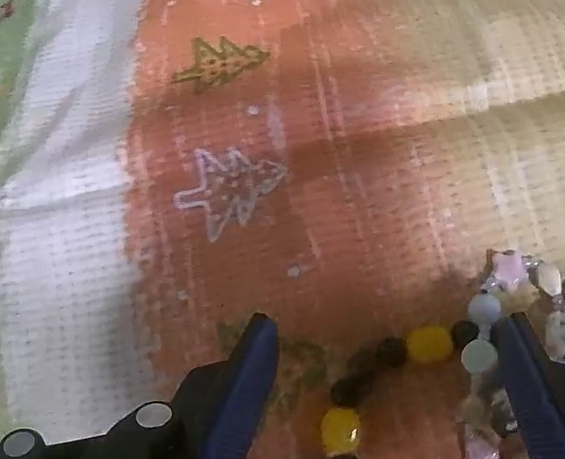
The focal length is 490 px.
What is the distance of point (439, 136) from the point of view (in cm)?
16.2

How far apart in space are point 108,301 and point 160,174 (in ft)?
0.17

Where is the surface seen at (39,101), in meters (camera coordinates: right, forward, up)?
(-0.123, 0.212, 0.059)

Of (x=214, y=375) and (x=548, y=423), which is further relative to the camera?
(x=214, y=375)

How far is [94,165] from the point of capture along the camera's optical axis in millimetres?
188

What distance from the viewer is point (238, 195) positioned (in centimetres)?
17.1

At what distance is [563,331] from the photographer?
0.412ft

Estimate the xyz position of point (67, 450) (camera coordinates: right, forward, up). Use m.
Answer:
(-0.043, 0.079, -0.041)

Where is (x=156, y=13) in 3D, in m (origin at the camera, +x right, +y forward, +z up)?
(-0.066, 0.217, 0.103)

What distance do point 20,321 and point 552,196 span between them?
0.20 meters

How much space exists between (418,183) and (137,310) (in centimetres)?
10.7

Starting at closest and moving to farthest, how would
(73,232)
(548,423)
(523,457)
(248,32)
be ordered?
(548,423) < (523,457) < (73,232) < (248,32)

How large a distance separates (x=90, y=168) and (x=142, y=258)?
0.161 ft

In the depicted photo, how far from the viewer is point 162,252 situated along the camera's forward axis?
0.17m

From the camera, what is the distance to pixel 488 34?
0.568 feet

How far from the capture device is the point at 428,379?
0.453ft

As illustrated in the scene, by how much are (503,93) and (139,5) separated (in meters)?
0.18

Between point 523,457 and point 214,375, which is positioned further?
point 523,457

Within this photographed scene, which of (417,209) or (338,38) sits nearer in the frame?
(417,209)

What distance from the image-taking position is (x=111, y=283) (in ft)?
0.55

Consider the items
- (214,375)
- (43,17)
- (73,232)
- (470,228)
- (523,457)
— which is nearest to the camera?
(214,375)

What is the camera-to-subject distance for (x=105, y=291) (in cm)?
16.7

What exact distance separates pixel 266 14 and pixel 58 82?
4.24 inches
